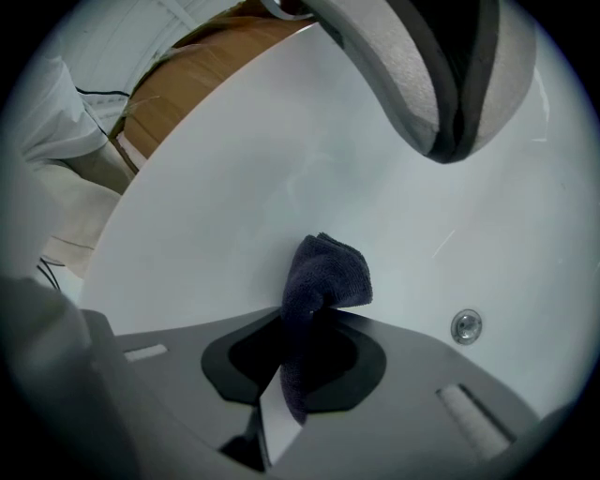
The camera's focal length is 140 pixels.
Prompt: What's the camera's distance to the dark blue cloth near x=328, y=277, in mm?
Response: The depth of the dark blue cloth near x=328, y=277 is 85 mm.

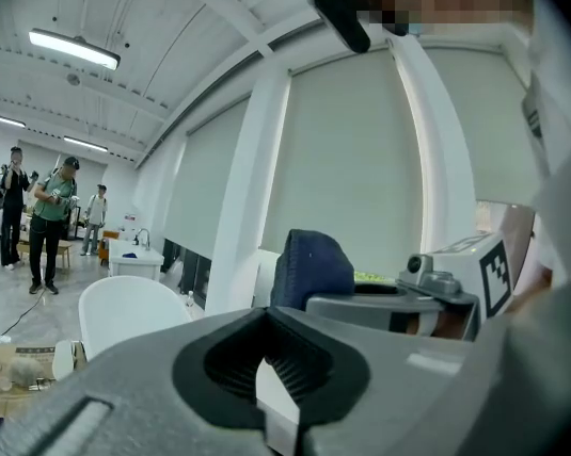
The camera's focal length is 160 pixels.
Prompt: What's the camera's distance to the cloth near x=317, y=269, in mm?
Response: The depth of the cloth near x=317, y=269 is 121 mm.

